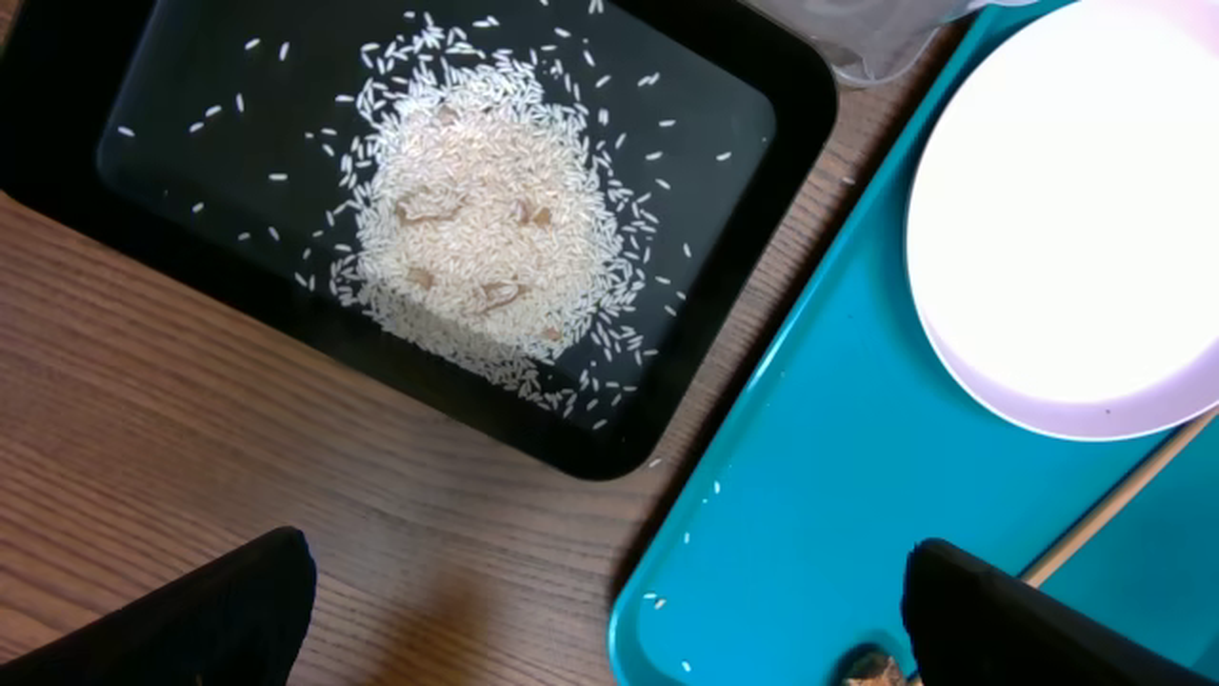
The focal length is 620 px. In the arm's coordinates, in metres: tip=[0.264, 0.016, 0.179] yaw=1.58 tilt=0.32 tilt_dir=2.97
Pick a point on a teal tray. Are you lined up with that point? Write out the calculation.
Teal tray: pixel (861, 464)
Going straight down, the gripper lands at: (584, 362)
Gap right in the image ≈ 0.132 m
Gap up in the image ≈ -0.048 m
Image right, in the arm's axes = (cos(yaw), sin(yaw)) = (cos(1.58), sin(1.58)) = (-0.009, 1.000)
Image up, in the arm's axes = (-sin(yaw), cos(yaw)) = (-1.000, -0.009)
Move = gap right × image right + gap up × image up = 0.132 × (-0.009, 1.000) + (-0.048) × (-1.000, -0.009) = (0.047, 0.132) m
New position = tip + move = (0.264, 0.016) + (0.047, 0.132) = (0.311, 0.148) m
Length of the move = √(0.047² + 0.132²) = 0.140 m
Lined up (within 0.02 m)? 0.140 ≥ 0.02, so no
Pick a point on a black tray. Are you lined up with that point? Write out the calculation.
Black tray: pixel (79, 39)
Going straight down, the gripper lands at: (584, 362)
Gap right in the image ≈ -0.189 m
Gap up in the image ≈ 0.125 m
Image right, in the arm's axes = (cos(yaw), sin(yaw)) = (cos(1.58), sin(1.58)) = (-0.009, 1.000)
Image up, in the arm's axes = (-sin(yaw), cos(yaw)) = (-1.000, -0.009)
Move = gap right × image right + gap up × image up = -0.189 × (-0.009, 1.000) + 0.125 × (-1.000, -0.009) = (-0.123, -0.190) m
New position = tip + move = (0.264, 0.016) + (-0.123, -0.190) = (0.141, -0.174) m
Length of the move = √((-0.123)² + (-0.190)²) = 0.226 m
Lined up (within 0.02 m)? 0.226 ≥ 0.02, so no
